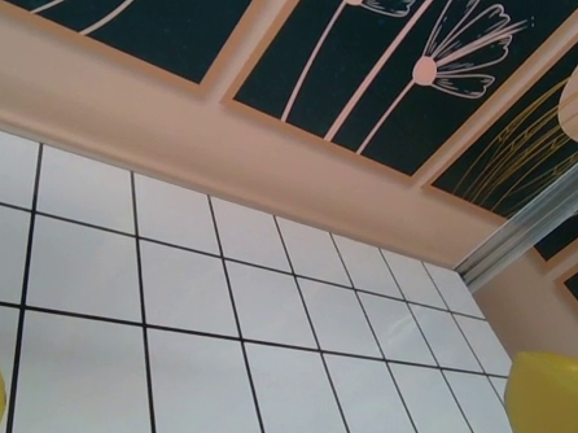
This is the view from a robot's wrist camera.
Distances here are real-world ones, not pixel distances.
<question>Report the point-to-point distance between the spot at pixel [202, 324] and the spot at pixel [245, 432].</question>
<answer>101 mm.</answer>
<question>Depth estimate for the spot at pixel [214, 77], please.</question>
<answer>545 mm.</answer>
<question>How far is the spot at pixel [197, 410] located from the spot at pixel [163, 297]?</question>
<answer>106 mm.</answer>
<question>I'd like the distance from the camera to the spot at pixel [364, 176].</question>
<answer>723 mm.</answer>
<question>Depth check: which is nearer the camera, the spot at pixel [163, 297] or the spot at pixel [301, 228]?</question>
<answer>The spot at pixel [163, 297].</answer>
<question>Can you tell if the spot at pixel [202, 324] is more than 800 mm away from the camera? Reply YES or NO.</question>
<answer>NO.</answer>
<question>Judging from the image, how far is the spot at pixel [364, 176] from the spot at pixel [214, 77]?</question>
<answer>274 mm.</answer>
